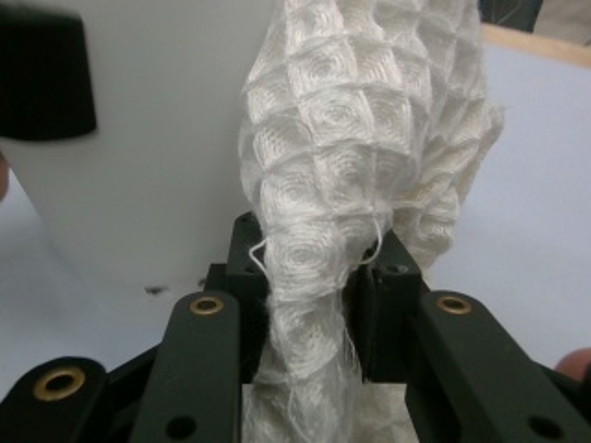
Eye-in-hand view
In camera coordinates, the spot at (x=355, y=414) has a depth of 9 cm.
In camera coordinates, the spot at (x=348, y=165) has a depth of 7 cm.
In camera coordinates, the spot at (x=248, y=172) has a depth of 8 cm.
